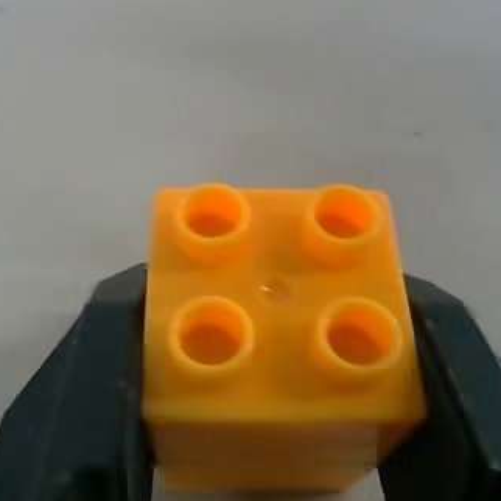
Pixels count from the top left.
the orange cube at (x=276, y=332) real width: 3.1 centimetres
